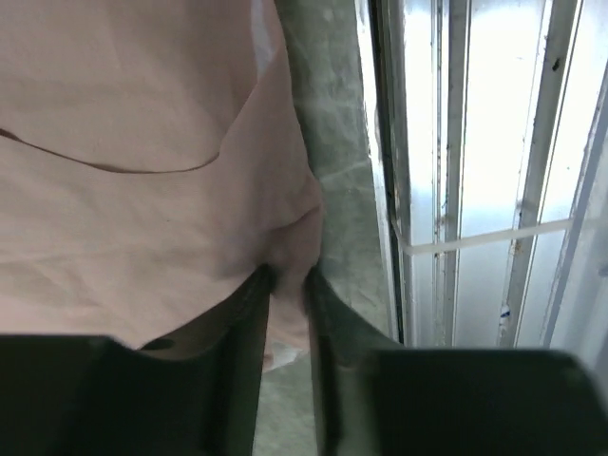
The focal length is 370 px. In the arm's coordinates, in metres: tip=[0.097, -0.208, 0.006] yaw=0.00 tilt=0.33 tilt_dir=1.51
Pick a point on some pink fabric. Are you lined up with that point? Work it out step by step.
Pink fabric: pixel (172, 184)
Going straight down, the gripper lands at: (287, 274)
Error right in the image: about -0.038 m
Error up in the image: about 0.041 m
Image right, in the arm's axes = (cos(yaw), sin(yaw)) = (cos(0.00), sin(0.00)) = (1.000, 0.000)
Image up, in the arm's axes = (-sin(yaw), cos(yaw)) = (0.000, 1.000)
Move = error right * image right + error up * image up = -0.038 * (1.000, 0.000) + 0.041 * (0.000, 1.000) = (-0.038, 0.041) m
New position = tip + move = (0.097, -0.208) + (-0.038, 0.041) = (0.059, -0.167) m
Distance to move = sqrt((-0.038)^2 + 0.041^2) = 0.056 m
Lined up (within 0.02 m)? 0.056 >= 0.02, so no
